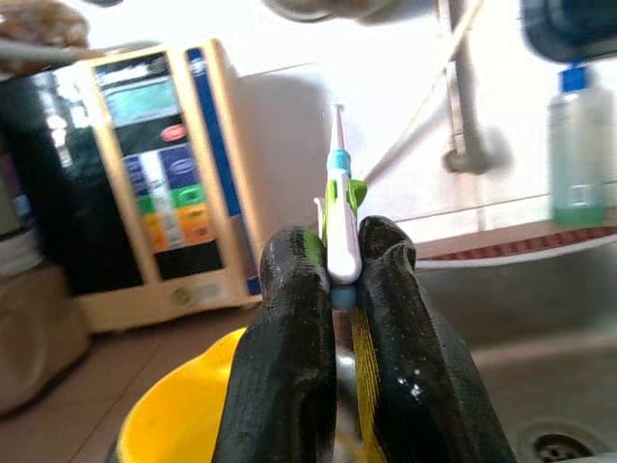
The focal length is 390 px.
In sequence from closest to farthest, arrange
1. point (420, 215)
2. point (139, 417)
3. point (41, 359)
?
1. point (139, 417)
2. point (41, 359)
3. point (420, 215)

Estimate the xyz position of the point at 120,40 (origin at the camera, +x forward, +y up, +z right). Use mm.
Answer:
(520, 255, -257)

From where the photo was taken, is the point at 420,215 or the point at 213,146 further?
the point at 420,215

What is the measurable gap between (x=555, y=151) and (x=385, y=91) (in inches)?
9.35

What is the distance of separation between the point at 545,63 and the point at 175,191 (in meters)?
0.510

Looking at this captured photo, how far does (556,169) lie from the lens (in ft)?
1.672

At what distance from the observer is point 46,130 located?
1.244ft

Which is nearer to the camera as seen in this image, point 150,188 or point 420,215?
point 150,188

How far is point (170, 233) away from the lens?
400 millimetres

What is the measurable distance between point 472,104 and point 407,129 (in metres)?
0.098

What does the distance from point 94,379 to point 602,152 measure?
2.098ft

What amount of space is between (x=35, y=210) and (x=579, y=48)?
66.1 cm

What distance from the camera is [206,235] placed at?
402mm

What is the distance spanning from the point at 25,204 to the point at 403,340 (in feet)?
1.495

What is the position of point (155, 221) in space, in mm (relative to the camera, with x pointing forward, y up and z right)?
(397, 9, -160)

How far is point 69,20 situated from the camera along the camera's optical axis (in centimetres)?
42.4

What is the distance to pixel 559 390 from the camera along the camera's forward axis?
45.7 centimetres

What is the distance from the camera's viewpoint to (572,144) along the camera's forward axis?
489mm

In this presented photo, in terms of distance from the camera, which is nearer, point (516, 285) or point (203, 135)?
point (203, 135)

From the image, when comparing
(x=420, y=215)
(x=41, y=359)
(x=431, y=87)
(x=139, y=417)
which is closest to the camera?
(x=139, y=417)

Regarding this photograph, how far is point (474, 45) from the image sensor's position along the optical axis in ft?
1.718

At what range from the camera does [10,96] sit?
37.5cm

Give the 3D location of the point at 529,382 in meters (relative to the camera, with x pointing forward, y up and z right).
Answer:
(0.474, -0.187, 0.267)
